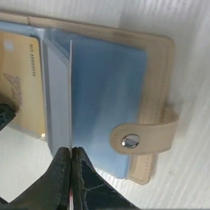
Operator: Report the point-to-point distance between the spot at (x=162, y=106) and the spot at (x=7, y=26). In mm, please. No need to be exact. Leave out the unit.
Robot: 120
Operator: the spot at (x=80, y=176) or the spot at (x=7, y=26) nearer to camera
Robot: spot at (x=80, y=176)
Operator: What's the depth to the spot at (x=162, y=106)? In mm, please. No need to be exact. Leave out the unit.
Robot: 188
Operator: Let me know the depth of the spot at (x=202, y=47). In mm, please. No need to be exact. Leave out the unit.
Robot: 166
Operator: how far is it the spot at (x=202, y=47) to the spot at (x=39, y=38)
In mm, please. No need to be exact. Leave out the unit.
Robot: 104
